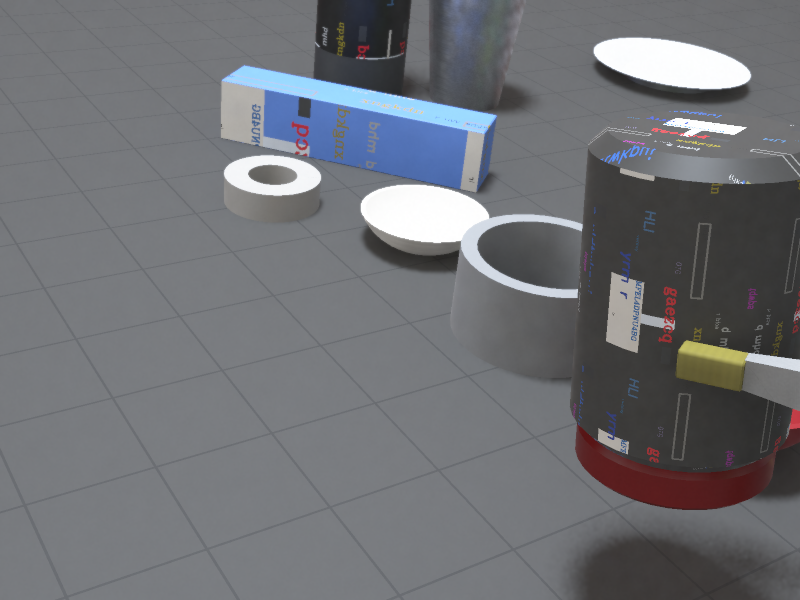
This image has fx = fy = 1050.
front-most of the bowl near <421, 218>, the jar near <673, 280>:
The jar
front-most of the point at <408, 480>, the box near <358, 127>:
The point at <408, 480>
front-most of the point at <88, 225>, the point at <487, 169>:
The point at <88, 225>
